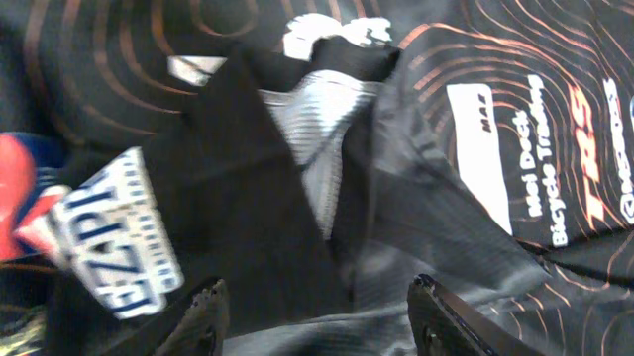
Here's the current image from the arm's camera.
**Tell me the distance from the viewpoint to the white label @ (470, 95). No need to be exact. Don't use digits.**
Sixteen centimetres

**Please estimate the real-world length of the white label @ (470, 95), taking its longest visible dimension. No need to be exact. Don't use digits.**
Six centimetres

